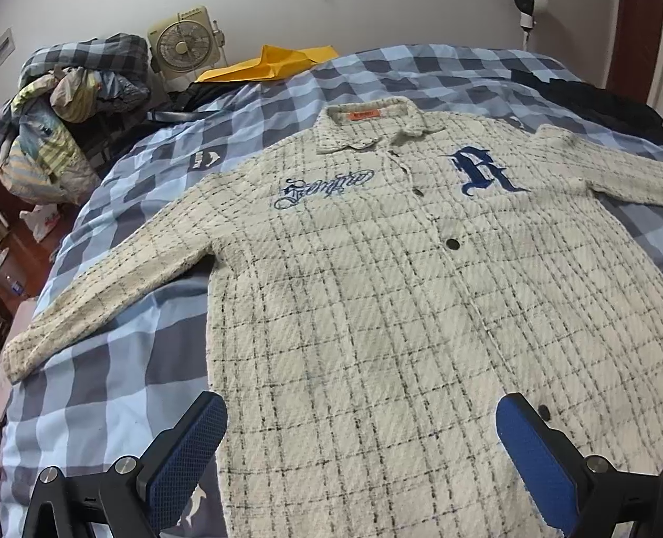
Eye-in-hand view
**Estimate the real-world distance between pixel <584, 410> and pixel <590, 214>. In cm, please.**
30.2 cm.

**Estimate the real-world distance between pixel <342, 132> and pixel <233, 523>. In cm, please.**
56.9 cm.

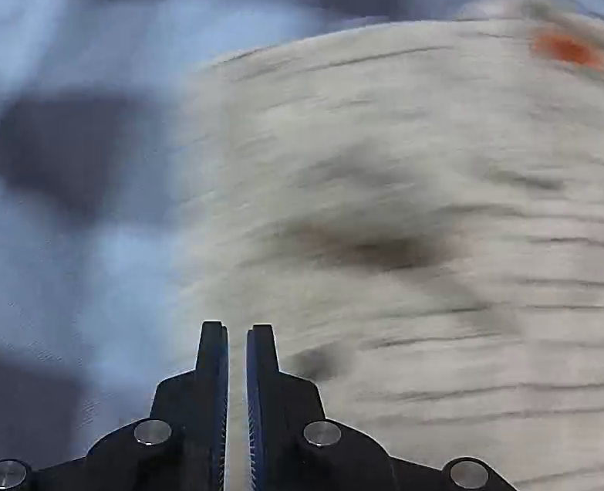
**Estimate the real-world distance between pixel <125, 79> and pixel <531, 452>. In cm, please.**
28.9 cm.

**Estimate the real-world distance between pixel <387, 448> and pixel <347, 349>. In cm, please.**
4.8 cm.

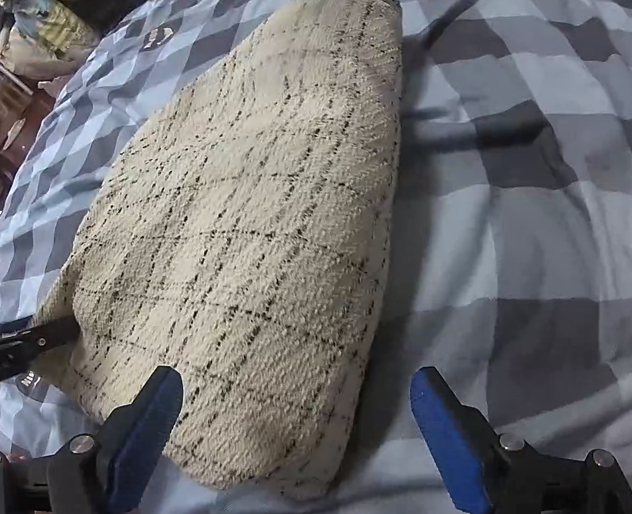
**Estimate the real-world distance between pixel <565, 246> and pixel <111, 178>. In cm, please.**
25.0 cm.

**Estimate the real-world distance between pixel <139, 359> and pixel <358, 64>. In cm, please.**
17.4 cm.

